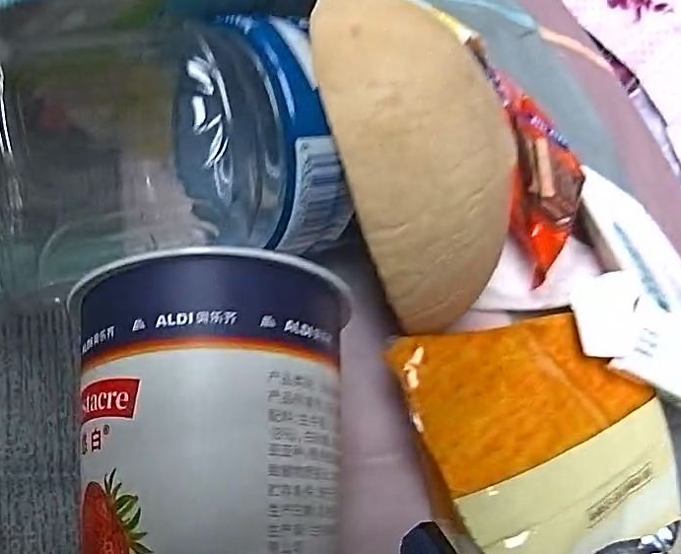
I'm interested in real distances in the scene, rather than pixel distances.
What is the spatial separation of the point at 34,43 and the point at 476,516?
0.157 m

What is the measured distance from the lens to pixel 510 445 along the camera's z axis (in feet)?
0.506

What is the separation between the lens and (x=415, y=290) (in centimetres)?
14.1

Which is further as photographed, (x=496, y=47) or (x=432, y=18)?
(x=496, y=47)

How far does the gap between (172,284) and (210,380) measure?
1.7 cm

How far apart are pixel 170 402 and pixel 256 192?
6.0 centimetres

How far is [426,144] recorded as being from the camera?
0.427 feet

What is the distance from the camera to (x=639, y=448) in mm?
176

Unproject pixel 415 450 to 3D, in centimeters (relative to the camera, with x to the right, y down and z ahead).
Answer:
(2.3, 4.8, 16.7)

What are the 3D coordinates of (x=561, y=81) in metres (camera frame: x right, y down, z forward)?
(0.147, -0.127, 0.361)

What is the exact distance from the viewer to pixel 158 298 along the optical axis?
96 millimetres

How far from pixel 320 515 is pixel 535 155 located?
172mm

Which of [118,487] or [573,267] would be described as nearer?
[118,487]

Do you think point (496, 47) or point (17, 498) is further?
point (496, 47)

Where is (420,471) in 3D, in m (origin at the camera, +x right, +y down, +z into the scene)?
(0.024, 0.053, 0.164)

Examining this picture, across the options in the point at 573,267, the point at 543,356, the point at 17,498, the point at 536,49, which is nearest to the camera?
the point at 17,498

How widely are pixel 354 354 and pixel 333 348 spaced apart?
6.4 centimetres

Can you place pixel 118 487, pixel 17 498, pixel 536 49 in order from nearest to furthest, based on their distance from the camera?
pixel 118 487
pixel 17 498
pixel 536 49

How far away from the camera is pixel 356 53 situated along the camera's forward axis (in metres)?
0.128

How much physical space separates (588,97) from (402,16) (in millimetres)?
286

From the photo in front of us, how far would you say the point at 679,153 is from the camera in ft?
2.206

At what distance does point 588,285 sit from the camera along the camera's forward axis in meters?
0.193

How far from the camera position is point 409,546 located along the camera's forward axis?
112 millimetres
